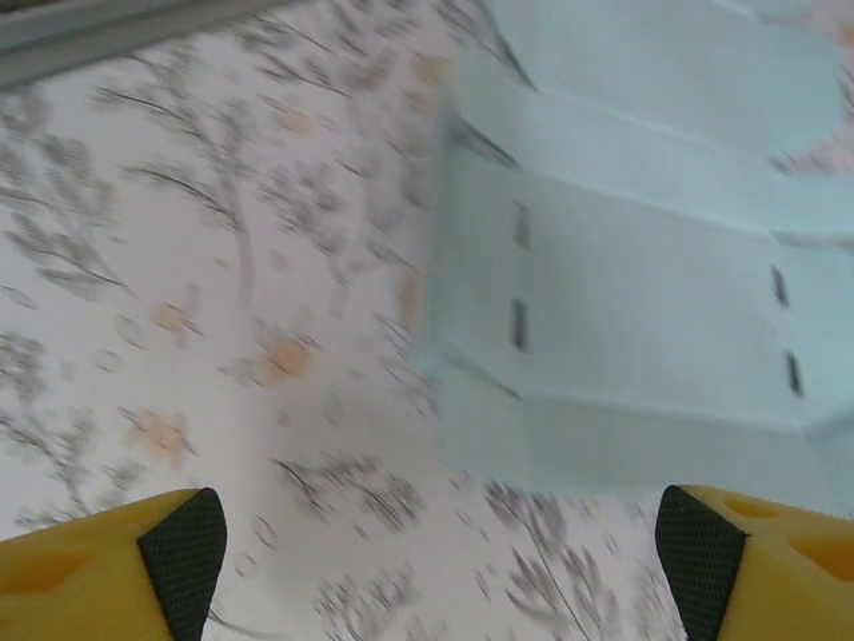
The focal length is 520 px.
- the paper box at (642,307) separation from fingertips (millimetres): 174
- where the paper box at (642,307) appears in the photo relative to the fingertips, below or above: above
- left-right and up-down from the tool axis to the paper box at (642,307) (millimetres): right 93, down 25
